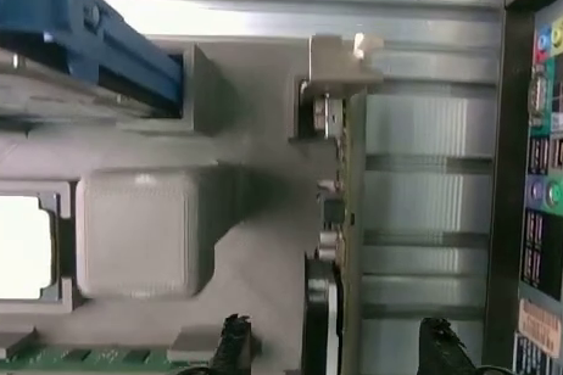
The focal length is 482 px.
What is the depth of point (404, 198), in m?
0.25
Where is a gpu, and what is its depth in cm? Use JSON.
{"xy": [340, 200], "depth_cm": 17.7}
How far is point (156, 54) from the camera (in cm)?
17.3
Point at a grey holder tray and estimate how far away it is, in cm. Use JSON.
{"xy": [255, 243], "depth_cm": 24.7}
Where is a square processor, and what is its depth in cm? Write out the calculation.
Pixel: (5, 245)
Edge pixels: (7, 196), (7, 298)
Apparent span = 298 - 196 = 102 px
Real span: about 4.9 cm
Distance from the camera = focal length * real span / apparent span = 482 * 4.9 / 102 = 23.2 cm
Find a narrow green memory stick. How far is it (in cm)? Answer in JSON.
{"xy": [84, 356], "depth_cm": 23.6}
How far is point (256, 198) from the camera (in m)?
0.24
